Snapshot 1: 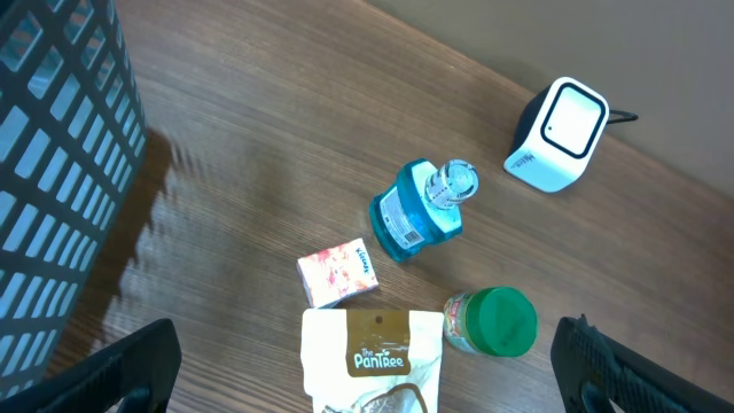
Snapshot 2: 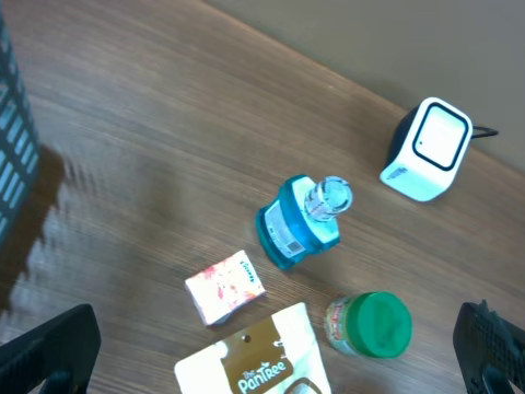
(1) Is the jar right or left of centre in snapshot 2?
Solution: Right.
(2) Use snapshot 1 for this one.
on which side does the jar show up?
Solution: Right.
